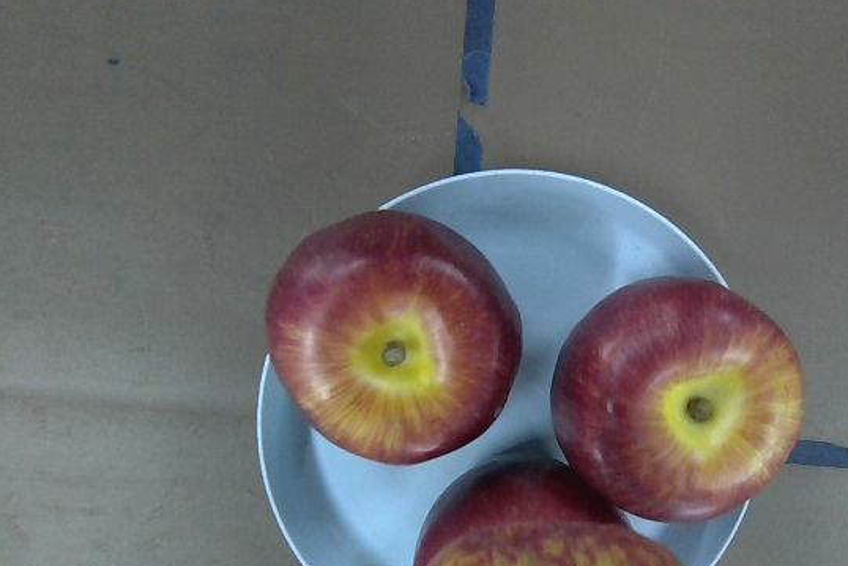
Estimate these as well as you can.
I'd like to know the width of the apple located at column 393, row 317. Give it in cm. 7cm
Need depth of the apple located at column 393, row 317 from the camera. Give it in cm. 20cm
